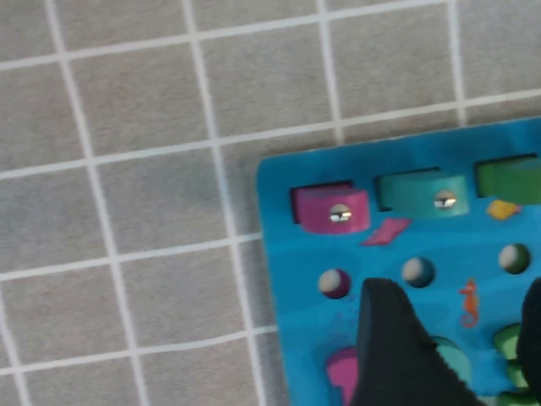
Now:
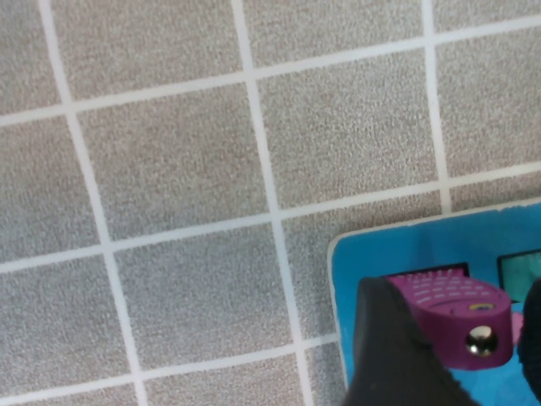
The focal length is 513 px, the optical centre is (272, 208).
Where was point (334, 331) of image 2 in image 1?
[259, 231]
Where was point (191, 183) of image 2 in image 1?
[152, 116]
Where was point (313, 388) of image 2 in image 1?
[243, 272]
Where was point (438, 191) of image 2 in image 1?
[333, 129]
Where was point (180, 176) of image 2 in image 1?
[144, 110]
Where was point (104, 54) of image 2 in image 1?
[88, 19]
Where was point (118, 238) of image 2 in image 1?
[99, 155]
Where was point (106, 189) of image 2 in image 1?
[91, 117]
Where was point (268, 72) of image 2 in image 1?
[207, 35]
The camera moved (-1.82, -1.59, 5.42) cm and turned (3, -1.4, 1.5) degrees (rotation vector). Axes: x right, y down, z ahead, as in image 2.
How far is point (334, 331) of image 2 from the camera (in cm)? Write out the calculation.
Match in image 1: (259, 231)
Lens distortion: small
Corrected for the turn = (259, 231) rotated by (-3, 1.4, -1.5) degrees = (272, 258)
Disparity in y = 258 - 331 = -73 px
Pixels from centre = 258 - 208 = 50 px
Depth = (focal length · move down - pixels from centre · move ahead) / disparity = (513 · (-1.59) - 50 · 5.42) / (-73) = (-815.67 - 271) / (-73) = -1086.67 / (-73) = 14.9 cm
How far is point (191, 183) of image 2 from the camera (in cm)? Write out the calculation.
Match in image 1: (152, 116)
Lens distortion: small
Corrected for the turn = (152, 116) rotated by (-3, 1.4, -1.5) degrees = (164, 147)
Disparity in y = 147 - 183 = -36 px
Pixels from centre = 147 - 208 = -61 px
Depth = (focal length · move down - pixels from centre · move ahead) / disparity = (513 · (-1.59) - (-61) · 5.42) / (-36) = (-815.67 - (-330.62)) / (-36) = -485.05 / (-36) = 13.5 cm
